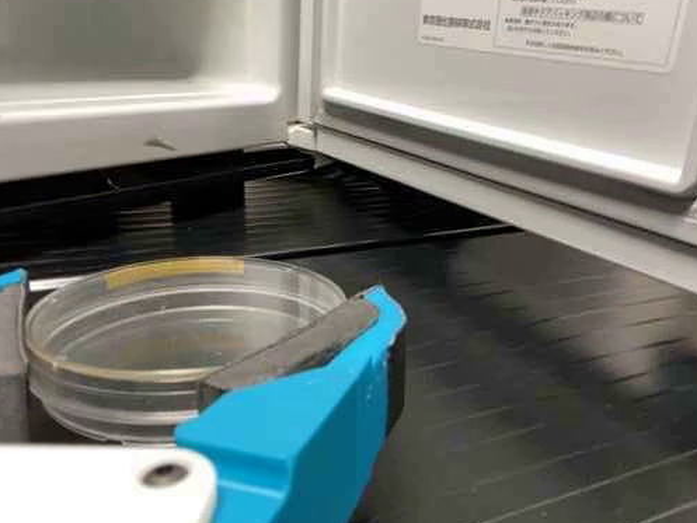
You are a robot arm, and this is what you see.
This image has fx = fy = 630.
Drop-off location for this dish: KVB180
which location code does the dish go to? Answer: The dish goes to KVB180.
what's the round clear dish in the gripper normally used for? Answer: It's a petri dish, normally used for growing cell or microbe cultures in a lab.
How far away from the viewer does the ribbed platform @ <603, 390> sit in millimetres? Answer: 247
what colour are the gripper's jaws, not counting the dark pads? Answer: The jaws are bright blue.
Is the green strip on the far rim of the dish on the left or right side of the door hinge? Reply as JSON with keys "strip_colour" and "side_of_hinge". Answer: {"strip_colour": "yellowish, not green", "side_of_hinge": "left"}
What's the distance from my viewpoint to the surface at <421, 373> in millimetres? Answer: 253
